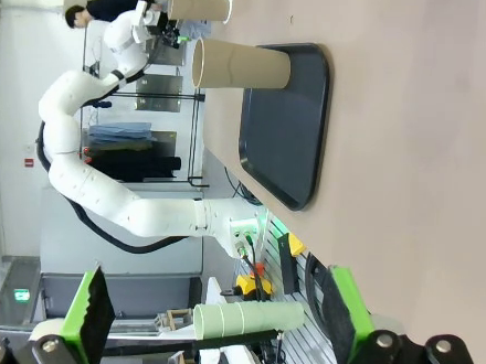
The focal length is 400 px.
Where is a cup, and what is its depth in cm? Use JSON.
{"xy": [222, 64], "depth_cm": 62.3}
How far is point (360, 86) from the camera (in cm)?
47.6
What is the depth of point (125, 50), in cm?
126.8
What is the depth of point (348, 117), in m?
0.505
